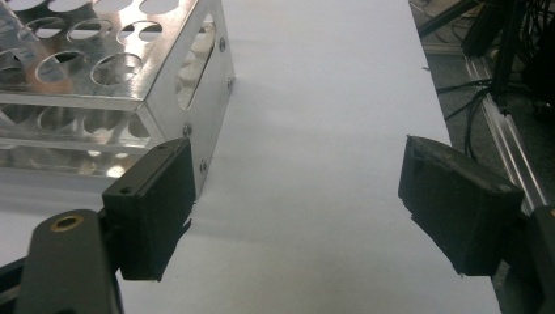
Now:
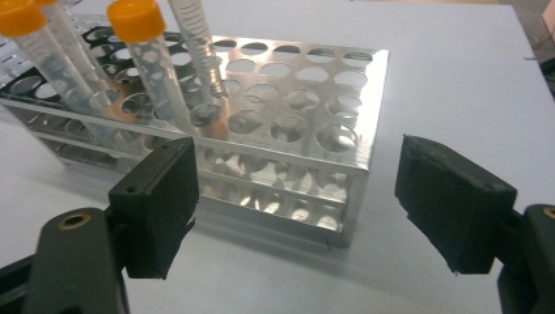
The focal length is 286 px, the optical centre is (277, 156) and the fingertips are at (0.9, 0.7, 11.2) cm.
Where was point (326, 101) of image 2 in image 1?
[118, 30]
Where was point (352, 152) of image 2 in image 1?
[130, 82]
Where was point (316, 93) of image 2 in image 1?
[109, 22]
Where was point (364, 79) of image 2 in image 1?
[174, 3]
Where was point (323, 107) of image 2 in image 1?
[113, 37]
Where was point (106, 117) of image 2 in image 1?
out of view
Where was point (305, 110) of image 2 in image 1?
[90, 42]
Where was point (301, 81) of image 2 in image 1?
[98, 12]
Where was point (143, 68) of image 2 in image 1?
out of view
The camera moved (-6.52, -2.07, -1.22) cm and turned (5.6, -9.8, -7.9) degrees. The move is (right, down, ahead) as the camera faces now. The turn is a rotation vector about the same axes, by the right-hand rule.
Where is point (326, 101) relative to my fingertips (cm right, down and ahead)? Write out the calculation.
In image 1: (118, 30)
Lens distortion: small
Corrected for the turn = (118, 30) rotated by (-5.6, 9.8, 7.9) degrees = (196, 54)
Disparity in x = 196 - 326 = -130 px
Pixels from centre = 196 - 277 = -81 px
Depth = (focal length × move right - pixels from centre × move ahead) / disparity = (286 × (-6.52) - (-81) × (-1.22)) / (-130) = (-1864.72 - 98.82) / (-130) = -1963.54 / (-130) = 15.1 cm
Right of the camera = (x - centre x) × depth / focal length = (326 - 277) × 15.1 / 286 = 2.6 cm
Down from the camera = (y - centre y) × depth / focal length = (101 - 156) × 15.1 / 286 = -2.9 cm
Offset = (right, down, depth) - fingertips = (2.6, -2.9, 15.1) - (0.9, 0.7, 11.2) = (1.7, -3.6, 3.9) cm
Between the fingers? no
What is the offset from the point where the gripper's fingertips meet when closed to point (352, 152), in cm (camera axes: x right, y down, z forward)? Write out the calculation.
In image 1: (130, 82)
Lens distortion: small
Corrected for the turn = (130, 82) rotated by (-5.6, 9.8, 7.9) degrees = (198, 100)
Disparity in x = 198 - 352 = -154 px
Pixels from centre = 198 - 277 = -79 px
Depth = (focal length × move right - pixels from centre × move ahead) / disparity = (286 × (-6.52) - (-79) × (-1.22)) / (-154) = (-1864.72 - 96.38) / (-154) = -1961.1 / (-154) = 12.7 cm
Right of the camera = (x - centre x) × depth / focal length = (352 - 277) × 12.7 / 286 = 3.3 cm
Down from the camera = (y - centre y) × depth / focal length = (152 - 156) × 12.7 / 286 = -0.2 cm
Offset = (right, down, depth) - fingertips = (3.3, -0.2, 12.7) - (0.9, 0.7, 11.2) = (2.4, -0.9, 1.5) cm
Between the fingers? no
